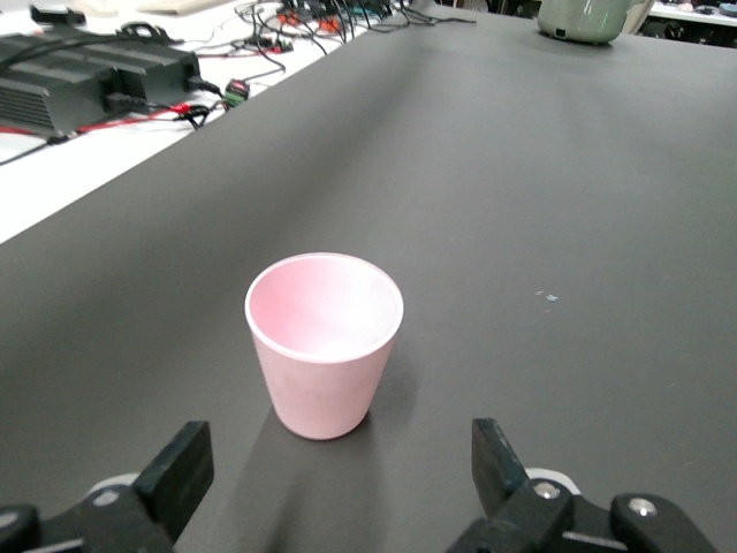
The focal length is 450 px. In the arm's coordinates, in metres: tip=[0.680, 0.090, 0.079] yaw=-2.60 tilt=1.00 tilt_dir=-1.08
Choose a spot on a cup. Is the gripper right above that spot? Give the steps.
Cup: pixel (324, 311)
Where the gripper would land: (340, 535)
Gap right in the picture ≈ -0.014 m
Gap up in the picture ≈ 0.098 m
Picture right, in the arm's axes = (cos(yaw), sin(yaw)) = (cos(-2.60), sin(-2.60)) = (-0.857, -0.516)
Picture up, in the arm's axes = (-sin(yaw), cos(yaw)) = (0.516, -0.857)
Move = gap right * picture right + gap up * picture up = -0.014 * (-0.857, -0.516) + 0.098 * (0.516, -0.857) = (0.063, -0.077) m
Goal = tip + move = (0.680, 0.090) + (0.063, -0.077) = (0.743, 0.013) m
Distance to move = sqrt(0.063^2 + (-0.077)^2) = 0.099 m
Lined up (within 0.02 m)? 0.099 >= 0.02, so no
